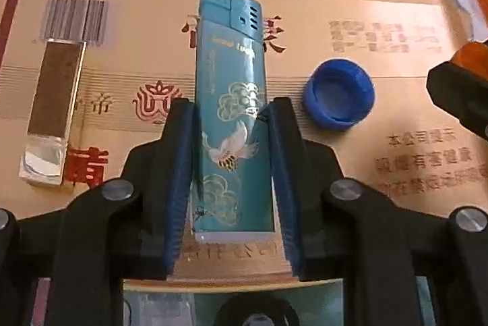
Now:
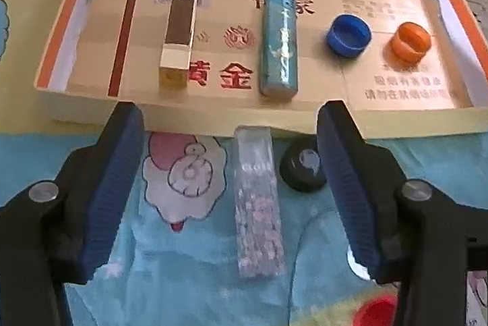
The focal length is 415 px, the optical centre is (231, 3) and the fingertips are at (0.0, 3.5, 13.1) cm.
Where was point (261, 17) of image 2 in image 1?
[196, 63]
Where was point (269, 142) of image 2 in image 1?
[190, 314]
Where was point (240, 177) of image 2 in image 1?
out of view
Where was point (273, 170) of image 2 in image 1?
out of view
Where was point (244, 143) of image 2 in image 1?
[148, 318]
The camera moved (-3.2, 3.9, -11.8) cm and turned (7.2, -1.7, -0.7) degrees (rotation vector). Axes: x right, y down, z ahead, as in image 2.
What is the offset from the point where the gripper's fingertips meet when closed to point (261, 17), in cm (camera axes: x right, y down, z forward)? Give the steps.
Match in image 1: (196, 63)
Lens distortion: small
Corrected for the turn = (196, 63) rotated by (-7.2, 1.7, 0.7) degrees = (207, 117)
Disparity in y = 117 - 17 = 100 px
Pixels from centre = 117 - 3 = 114 px
Depth = (focal length * move down - pixels from centre * move ahead) / disparity = (415 * 3.9 - 114 * (-11.8)) / 100 = (1618.5 - (-1345.2)) / 100 = 2963.7 / 100 = 29.6 cm
Right of the camera = (x - centre x) * depth / focal length = (261 - 231) * 29.6 / 415 = 2.1 cm
Down from the camera = (y - centre y) * depth / focal length = (17 - 3) * 29.6 / 415 = 1.0 cm
From the fingertips = (right, down, depth) - fingertips = (2.1, 1.0, 29.6) - (0.0, 3.5, 13.1) = (2.1, -2.5, 16.5) cm
Between the fingers? no
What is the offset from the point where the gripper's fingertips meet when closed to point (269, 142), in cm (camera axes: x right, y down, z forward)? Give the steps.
Match in image 1: (190, 314)
Lens distortion: too large to triangulate
Depth by eye ~ 21.1 cm
Right of the camera ~ 2.0 cm
Down from the camera ~ 7.4 cm
From the fingertips = (right, down, depth) - fingertips = (2.0, 7.4, 21.1) - (0.0, 3.5, 13.1) = (2.0, 3.9, 8.0) cm
Between the fingers? no
